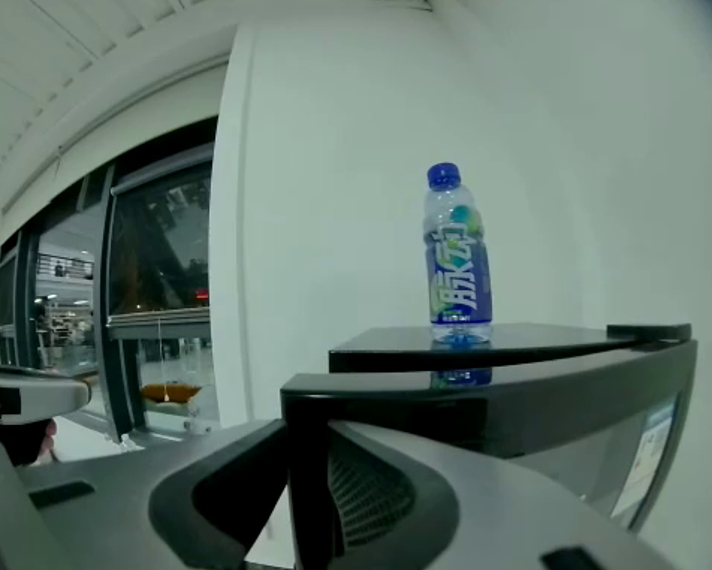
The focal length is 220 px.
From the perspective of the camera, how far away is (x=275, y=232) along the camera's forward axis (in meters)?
0.59

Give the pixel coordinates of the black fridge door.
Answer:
[518, 383]

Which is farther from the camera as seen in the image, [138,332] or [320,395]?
[138,332]

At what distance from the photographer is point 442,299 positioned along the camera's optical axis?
247mm

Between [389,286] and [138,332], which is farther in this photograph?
[138,332]

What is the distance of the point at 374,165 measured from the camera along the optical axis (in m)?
0.62

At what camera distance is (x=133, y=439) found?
66.5 centimetres

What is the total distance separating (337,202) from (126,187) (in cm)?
127.4

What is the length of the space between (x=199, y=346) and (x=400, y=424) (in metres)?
1.11

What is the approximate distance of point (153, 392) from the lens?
35.36 inches

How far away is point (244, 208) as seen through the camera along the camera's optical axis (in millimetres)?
594

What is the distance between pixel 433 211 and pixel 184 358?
1211mm

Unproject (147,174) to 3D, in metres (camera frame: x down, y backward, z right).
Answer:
(-0.652, -0.857, -1.080)

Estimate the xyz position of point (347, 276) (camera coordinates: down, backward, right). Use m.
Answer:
(-0.023, -0.575, -0.020)

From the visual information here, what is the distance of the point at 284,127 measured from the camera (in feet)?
2.08

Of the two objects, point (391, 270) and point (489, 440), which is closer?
point (489, 440)

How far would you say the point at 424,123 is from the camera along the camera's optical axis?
645 mm

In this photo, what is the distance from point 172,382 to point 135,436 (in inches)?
16.01
